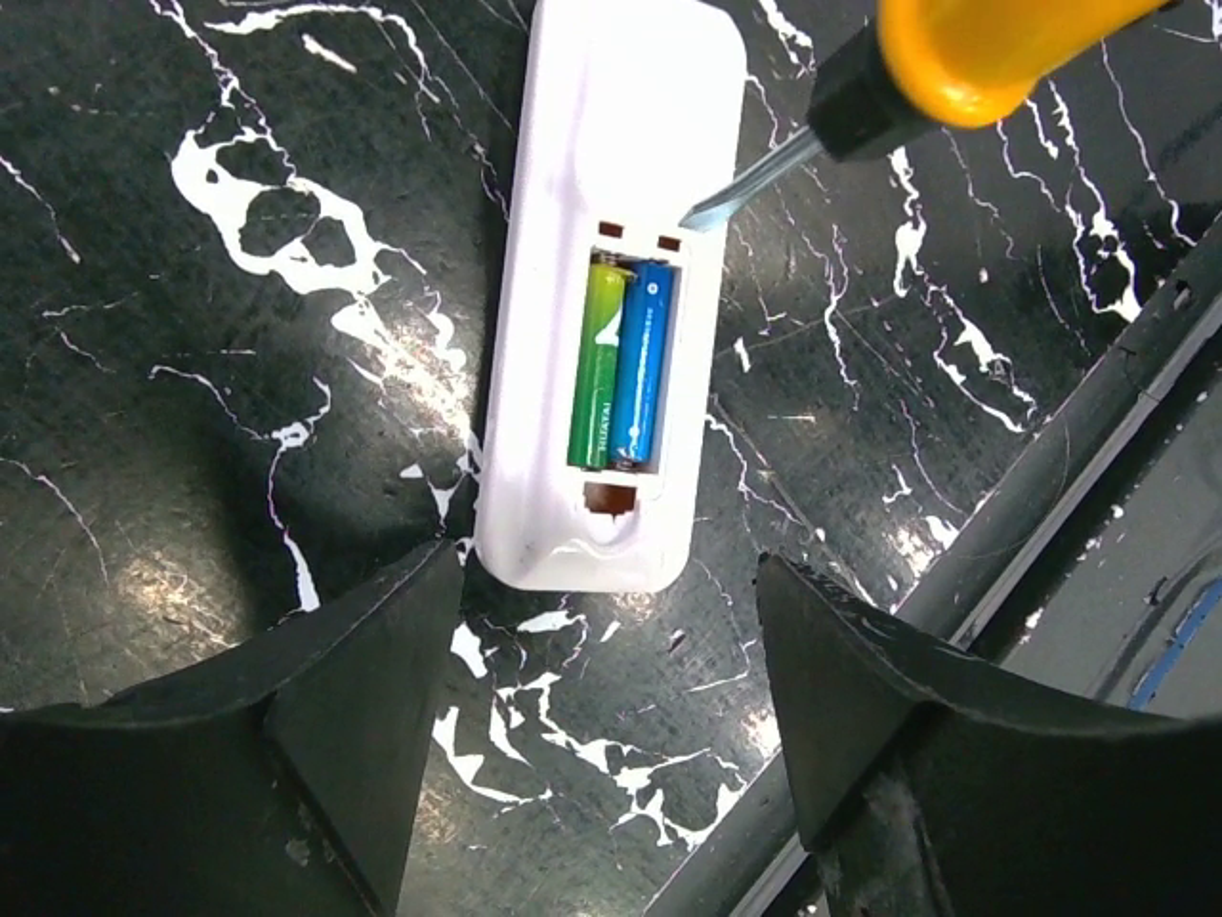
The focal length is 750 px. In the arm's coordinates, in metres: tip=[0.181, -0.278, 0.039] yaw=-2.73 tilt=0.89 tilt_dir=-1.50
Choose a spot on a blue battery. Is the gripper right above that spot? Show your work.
Blue battery: pixel (644, 365)
Going straight down, the gripper lands at: (579, 550)
Gap right in the image ~ 0.013 m
Gap up in the image ~ 0.040 m
Image right, in the arm's axes = (cos(yaw), sin(yaw)) = (cos(-2.73), sin(-2.73)) = (-0.916, -0.400)
Image up, in the arm's axes = (-sin(yaw), cos(yaw)) = (0.400, -0.916)
Move = gap right * image right + gap up * image up = 0.013 * (-0.916, -0.400) + 0.040 * (0.400, -0.916) = (0.004, -0.042) m
Target = tip + move = (0.181, -0.278) + (0.004, -0.042) = (0.185, -0.320) m
Length of the move = sqrt(0.004**2 + (-0.042)**2) = 0.042 m
Lined up (within 0.02 m)? 0.042 >= 0.02, so no
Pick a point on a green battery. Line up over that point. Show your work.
Green battery: pixel (602, 365)
Going straight down, the gripper lands at: (579, 550)
Gap right in the image ~ 0.003 m
Gap up in the image ~ 0.040 m
Image right, in the arm's axes = (cos(yaw), sin(yaw)) = (cos(-2.73), sin(-2.73)) = (-0.916, -0.400)
Image up, in the arm's axes = (-sin(yaw), cos(yaw)) = (0.400, -0.916)
Move = gap right * image right + gap up * image up = 0.003 * (-0.916, -0.400) + 0.040 * (0.400, -0.916) = (0.013, -0.038) m
Target = tip + move = (0.181, -0.278) + (0.013, -0.038) = (0.194, -0.316) m
Length of the move = sqrt(0.013**2 + (-0.038)**2) = 0.040 m
Lined up before moving (within 0.02 m)? 0.040 >= 0.02, so no
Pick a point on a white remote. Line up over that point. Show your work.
White remote: pixel (631, 134)
Going straight down, the gripper lands at: (579, 550)
Gap right in the image ~ 0.008 m
Gap up in the image ~ 0.088 m
Image right, in the arm's axes = (cos(yaw), sin(yaw)) = (cos(-2.73), sin(-2.73)) = (-0.916, -0.400)
Image up, in the arm's axes = (-sin(yaw), cos(yaw)) = (0.400, -0.916)
Move = gap right * image right + gap up * image up = 0.008 * (-0.916, -0.400) + 0.088 * (0.400, -0.916) = (0.028, -0.084) m
Target = tip + move = (0.181, -0.278) + (0.028, -0.084) = (0.209, -0.362) m
Length of the move = sqrt(0.028**2 + (-0.084)**2) = 0.089 m
Lined up before moving (within 0.02 m)? 0.089 >= 0.02, so no
